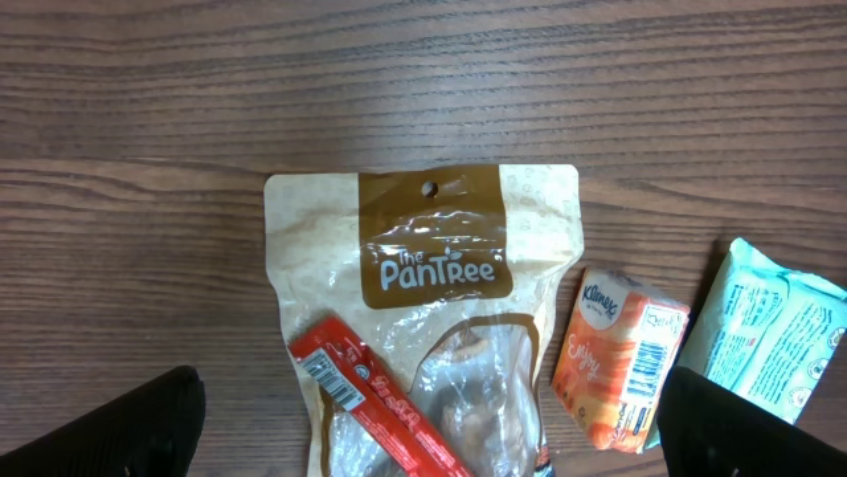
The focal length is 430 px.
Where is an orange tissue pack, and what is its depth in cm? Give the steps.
Pixel: (627, 319)
Opposite edges: (590, 440), (640, 283)
Span in pixels = √((640 − 590)² + (440 − 283)²) = 165 px
Actual span ≈ 7.7 cm
Distance = focal length × actual span / span in pixels = 430 × 7.7 / 165 = 20.1 cm
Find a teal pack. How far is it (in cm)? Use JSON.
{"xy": [772, 322], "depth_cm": 22.8}
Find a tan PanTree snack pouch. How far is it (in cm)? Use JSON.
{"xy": [428, 253], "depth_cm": 20.2}
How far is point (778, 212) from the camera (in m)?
0.24
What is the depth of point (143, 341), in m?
0.21
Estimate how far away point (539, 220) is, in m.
0.21
